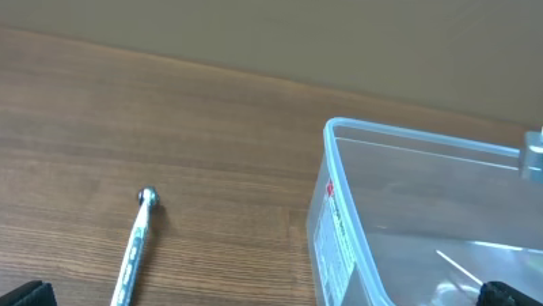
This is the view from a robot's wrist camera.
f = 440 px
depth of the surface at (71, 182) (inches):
14
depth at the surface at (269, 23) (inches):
23
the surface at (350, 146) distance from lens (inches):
13
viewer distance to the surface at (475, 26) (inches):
23
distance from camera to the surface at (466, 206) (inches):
15
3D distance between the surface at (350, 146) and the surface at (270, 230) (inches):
4
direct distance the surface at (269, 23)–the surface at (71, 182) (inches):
13
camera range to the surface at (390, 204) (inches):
15
